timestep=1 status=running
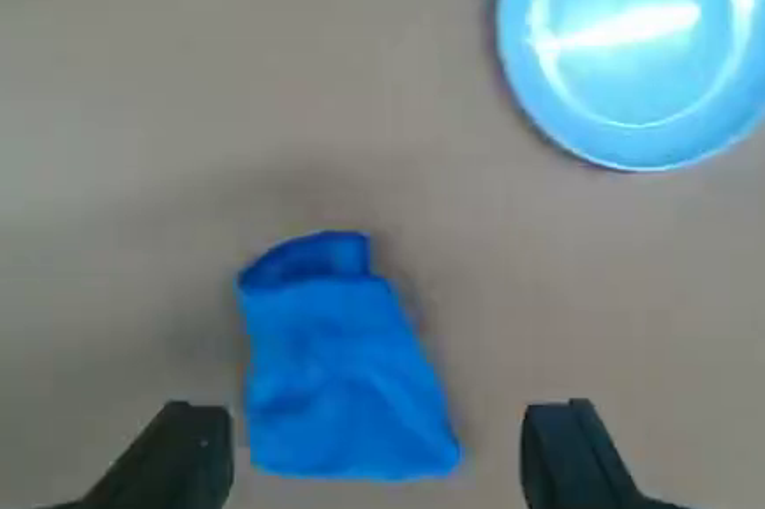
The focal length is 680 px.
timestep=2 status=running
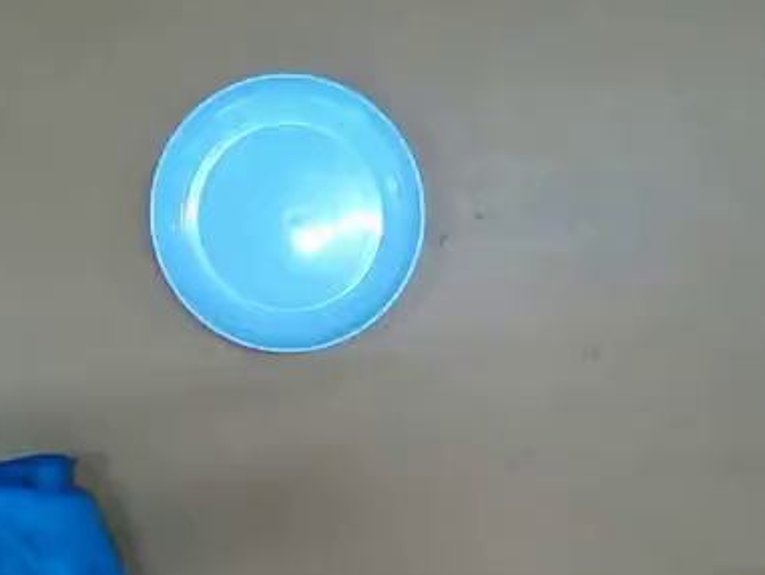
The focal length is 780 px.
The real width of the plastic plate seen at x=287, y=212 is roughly 7.8 inches.
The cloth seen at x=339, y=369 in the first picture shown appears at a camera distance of 17.9 inches.
